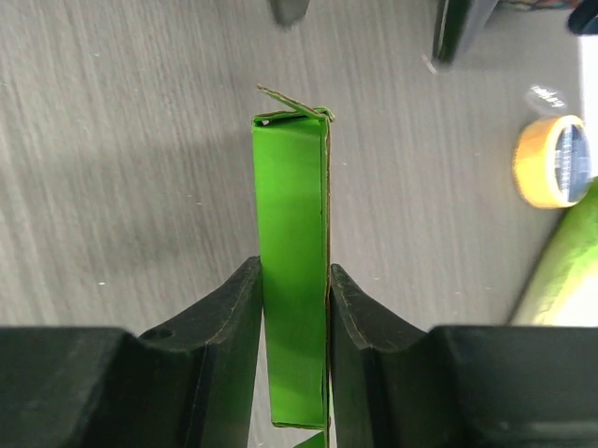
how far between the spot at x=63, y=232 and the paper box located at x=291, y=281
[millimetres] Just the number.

152

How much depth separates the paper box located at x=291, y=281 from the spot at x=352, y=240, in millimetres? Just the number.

184

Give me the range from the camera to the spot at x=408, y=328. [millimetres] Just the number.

78

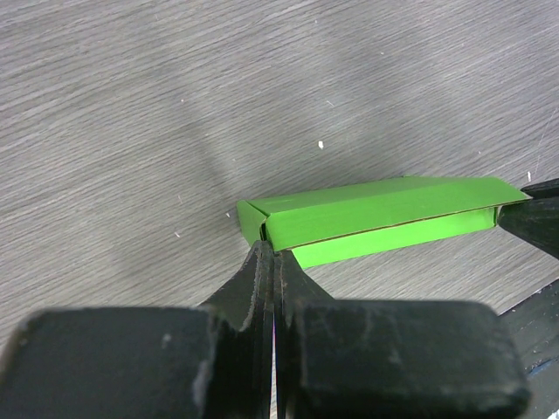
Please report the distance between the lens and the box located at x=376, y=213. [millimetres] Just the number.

158

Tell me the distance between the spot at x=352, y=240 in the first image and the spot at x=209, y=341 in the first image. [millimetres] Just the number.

254

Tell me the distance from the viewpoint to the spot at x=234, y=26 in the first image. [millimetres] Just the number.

251

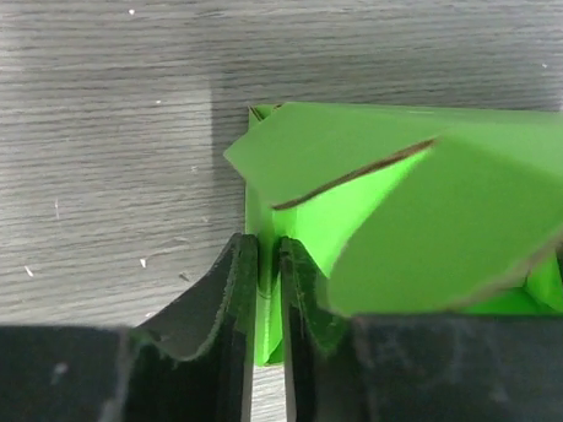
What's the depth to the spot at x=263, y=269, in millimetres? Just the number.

145

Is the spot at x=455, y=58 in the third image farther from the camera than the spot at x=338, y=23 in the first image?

no

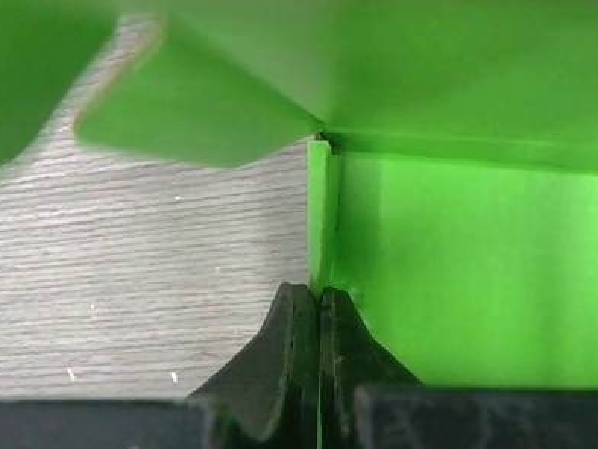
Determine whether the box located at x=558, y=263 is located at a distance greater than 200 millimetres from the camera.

no

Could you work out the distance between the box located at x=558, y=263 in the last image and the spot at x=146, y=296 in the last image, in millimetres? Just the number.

115

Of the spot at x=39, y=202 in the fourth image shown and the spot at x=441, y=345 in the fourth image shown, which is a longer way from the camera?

spot at x=39, y=202 in the fourth image shown

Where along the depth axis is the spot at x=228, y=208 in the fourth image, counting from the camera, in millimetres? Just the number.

169

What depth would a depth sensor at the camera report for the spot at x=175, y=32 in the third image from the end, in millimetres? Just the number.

213

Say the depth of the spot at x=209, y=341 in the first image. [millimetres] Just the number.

65

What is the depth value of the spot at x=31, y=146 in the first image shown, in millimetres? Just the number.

195

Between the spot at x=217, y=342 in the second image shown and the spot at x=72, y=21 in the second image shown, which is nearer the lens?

spot at x=217, y=342 in the second image shown

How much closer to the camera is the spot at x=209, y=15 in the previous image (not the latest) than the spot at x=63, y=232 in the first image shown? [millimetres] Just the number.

69

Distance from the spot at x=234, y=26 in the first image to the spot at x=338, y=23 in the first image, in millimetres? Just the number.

91

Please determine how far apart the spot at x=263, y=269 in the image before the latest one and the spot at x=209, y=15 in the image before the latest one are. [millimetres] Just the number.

76

